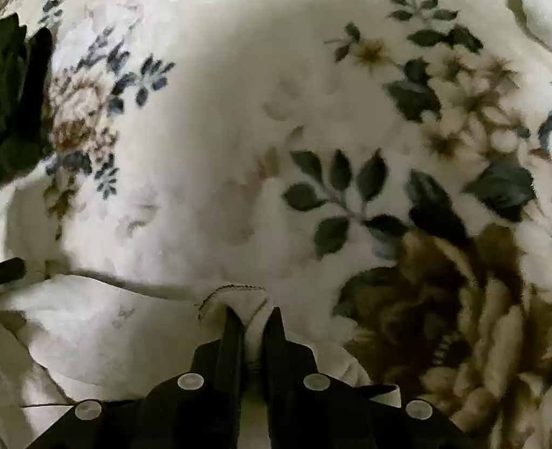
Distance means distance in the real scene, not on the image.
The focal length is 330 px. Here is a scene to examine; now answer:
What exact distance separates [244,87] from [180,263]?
14.9 centimetres

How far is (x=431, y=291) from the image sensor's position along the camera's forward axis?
18.8 centimetres

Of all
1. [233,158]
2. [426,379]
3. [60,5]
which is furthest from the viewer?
[60,5]

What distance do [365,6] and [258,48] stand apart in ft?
0.345

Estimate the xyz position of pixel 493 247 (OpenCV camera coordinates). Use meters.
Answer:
(0.140, 0.014, 0.180)

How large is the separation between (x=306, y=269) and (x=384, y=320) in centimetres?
6.0

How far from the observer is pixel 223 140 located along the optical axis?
0.252 metres

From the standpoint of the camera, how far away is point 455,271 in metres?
0.186

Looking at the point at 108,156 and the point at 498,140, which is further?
the point at 108,156

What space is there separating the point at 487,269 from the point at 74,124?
1.316 feet

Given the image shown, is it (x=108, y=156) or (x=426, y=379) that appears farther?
(x=108, y=156)

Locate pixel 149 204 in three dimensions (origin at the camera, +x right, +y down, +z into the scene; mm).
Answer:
(-102, -17, 258)

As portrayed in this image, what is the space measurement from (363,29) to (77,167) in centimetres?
29.8

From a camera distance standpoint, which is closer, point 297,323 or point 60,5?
point 297,323

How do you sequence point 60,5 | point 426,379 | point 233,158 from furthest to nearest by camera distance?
point 60,5, point 233,158, point 426,379

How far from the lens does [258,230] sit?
0.752 ft

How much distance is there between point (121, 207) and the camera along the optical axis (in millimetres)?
265

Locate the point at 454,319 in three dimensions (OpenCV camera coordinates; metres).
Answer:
(0.111, 0.057, 0.179)

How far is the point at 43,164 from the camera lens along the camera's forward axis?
1.022 ft

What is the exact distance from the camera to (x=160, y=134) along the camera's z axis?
0.885 ft

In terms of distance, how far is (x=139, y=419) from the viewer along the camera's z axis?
0.187 ft

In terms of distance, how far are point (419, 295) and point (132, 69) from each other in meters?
0.331

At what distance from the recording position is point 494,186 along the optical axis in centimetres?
18.7
